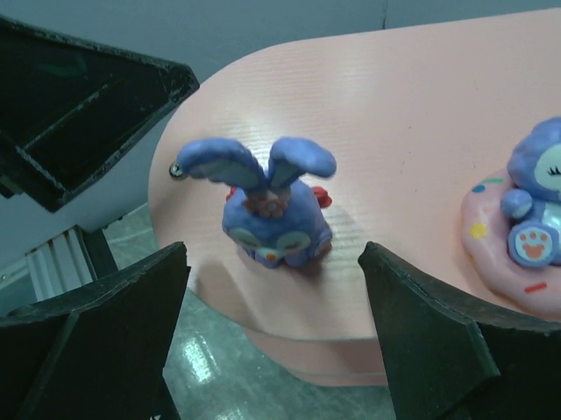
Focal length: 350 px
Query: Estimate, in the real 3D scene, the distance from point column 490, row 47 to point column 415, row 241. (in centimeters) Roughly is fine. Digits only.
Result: 13
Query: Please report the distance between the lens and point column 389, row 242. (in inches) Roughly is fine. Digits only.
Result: 6
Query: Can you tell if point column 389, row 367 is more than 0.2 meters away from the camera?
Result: no
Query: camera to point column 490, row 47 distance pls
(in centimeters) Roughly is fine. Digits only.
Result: 20
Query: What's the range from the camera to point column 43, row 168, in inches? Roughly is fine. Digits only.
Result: 5
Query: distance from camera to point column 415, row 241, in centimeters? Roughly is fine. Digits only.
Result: 15
